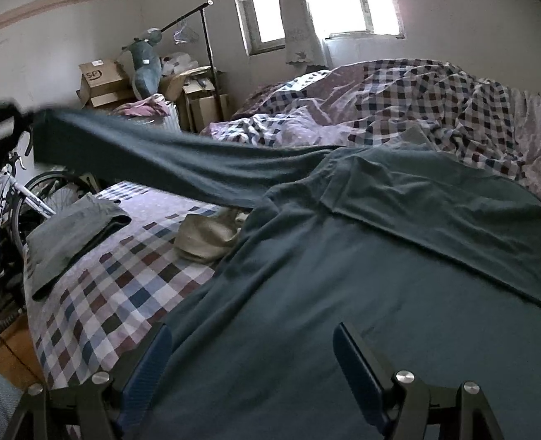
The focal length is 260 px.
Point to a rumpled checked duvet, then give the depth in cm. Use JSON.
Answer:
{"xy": [445, 106], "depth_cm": 60.7}

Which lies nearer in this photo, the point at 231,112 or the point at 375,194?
the point at 375,194

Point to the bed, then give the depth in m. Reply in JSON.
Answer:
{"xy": [101, 297], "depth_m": 0.263}

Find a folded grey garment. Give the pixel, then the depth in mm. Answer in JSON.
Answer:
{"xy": [68, 235], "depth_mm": 395}

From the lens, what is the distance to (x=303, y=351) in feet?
0.577

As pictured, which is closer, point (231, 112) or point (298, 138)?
point (298, 138)

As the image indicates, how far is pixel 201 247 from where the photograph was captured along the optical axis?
0.309m

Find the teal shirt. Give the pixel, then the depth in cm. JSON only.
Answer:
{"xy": [314, 273], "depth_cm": 24.9}

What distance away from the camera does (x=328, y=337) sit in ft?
0.604

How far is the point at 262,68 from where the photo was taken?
54.36 inches

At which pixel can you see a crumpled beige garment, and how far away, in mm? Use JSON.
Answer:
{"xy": [205, 235], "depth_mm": 320}

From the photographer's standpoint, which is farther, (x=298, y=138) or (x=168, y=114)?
(x=168, y=114)

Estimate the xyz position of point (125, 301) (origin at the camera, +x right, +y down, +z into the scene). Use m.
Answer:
(-0.171, 0.091, 0.253)

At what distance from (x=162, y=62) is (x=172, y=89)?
1.253 feet

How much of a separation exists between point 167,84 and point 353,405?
1717 millimetres

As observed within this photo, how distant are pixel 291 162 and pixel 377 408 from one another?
1.300ft

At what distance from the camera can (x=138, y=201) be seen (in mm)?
558

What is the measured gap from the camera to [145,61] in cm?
127.9

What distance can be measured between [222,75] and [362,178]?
5.134 ft

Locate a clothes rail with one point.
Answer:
[207,37]

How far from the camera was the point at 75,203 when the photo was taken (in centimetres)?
54.1

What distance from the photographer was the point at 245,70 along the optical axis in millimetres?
1446

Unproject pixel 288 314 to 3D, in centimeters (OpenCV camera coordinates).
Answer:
(1.6, 8.0, 20.6)
